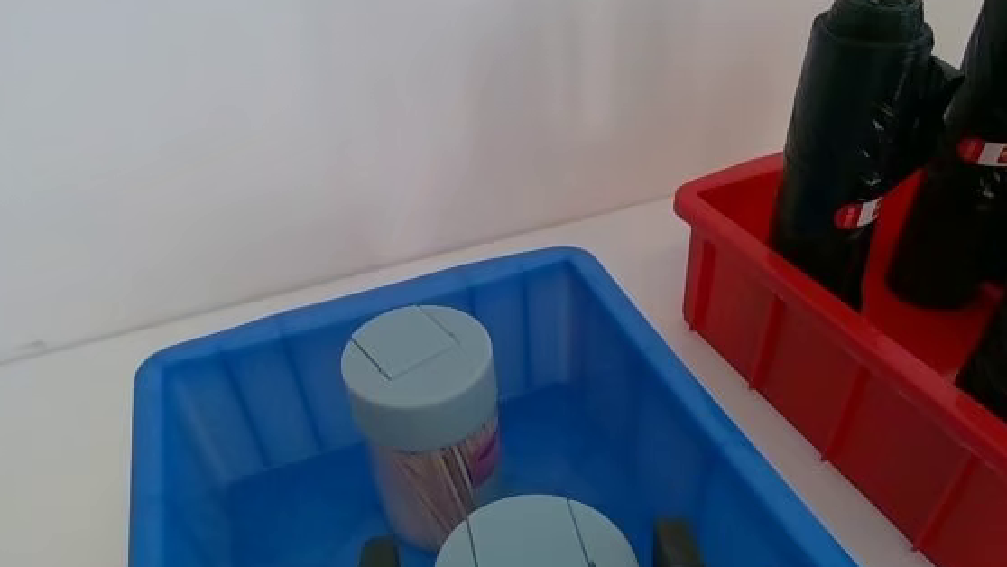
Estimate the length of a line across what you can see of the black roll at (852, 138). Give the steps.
Physical span ≈ 4.8 cm
Endpoints: (791, 118), (921, 162)
Span in pixels = √((921 − 791)² + (162 − 118)²) = 137 px
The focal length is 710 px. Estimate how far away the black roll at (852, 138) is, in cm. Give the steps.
Distance from the camera = focal length × physical span / span in pixels = 710 × 4.8 / 137 = 24.9 cm
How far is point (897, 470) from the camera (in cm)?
25.6
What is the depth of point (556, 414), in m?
0.311
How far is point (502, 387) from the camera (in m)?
0.316
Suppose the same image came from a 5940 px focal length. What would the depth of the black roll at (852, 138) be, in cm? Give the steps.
Distance from the camera = focal length × physical span / span in pixels = 5940 × 4.8 / 137 = 208.1 cm
